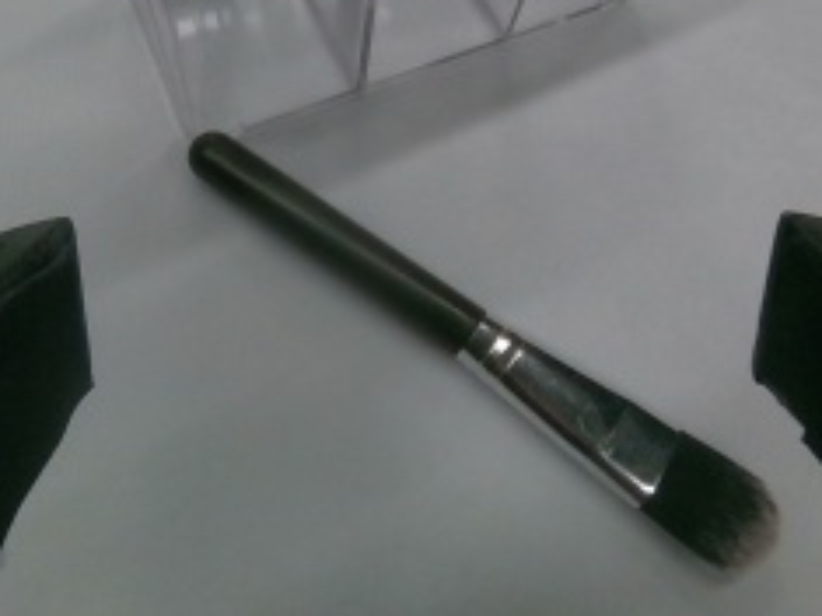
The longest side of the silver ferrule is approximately 4.5 cm.
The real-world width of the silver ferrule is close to 1.3 cm.
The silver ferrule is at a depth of 14.9 cm.
